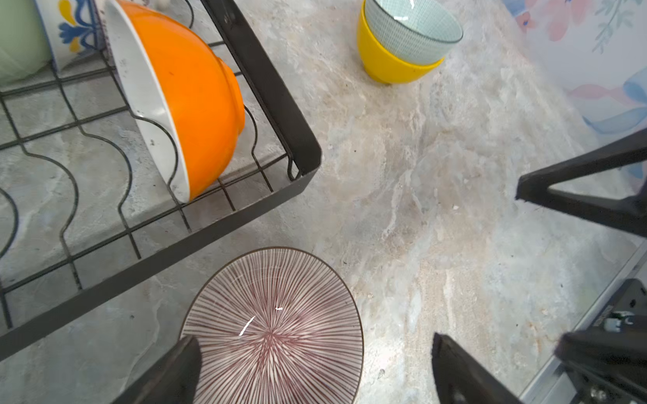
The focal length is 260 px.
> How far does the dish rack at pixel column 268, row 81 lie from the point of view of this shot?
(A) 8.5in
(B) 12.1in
A
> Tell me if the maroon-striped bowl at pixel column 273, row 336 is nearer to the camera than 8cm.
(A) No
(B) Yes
A
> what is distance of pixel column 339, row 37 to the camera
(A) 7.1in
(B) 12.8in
B
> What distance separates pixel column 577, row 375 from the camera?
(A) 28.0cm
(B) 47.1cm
A
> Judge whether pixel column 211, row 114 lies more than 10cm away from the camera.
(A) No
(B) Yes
B
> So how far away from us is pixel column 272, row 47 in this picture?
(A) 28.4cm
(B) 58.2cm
A
